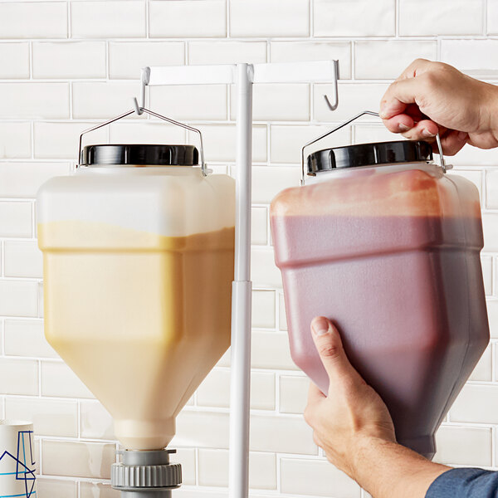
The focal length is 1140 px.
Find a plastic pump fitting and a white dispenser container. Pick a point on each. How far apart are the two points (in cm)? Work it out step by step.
Plastic pump fitting: at (145, 474), depth ≈ 104.3 cm
White dispenser container: at (139, 279), depth ≈ 99.7 cm
Difference across the image ≈ 17.9 cm
Depth difference = 104.3 - 99.7 = 4.6 cm
Total distance = sqrt(difference across the image^2 + depth difference^2) = sqrt(17.9^2 + 4.6^2) = 18.5 cm
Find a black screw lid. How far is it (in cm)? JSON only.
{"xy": [369, 155], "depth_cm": 97.2}
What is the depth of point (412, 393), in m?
0.968
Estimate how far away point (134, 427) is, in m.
1.045
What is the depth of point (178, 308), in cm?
99.9
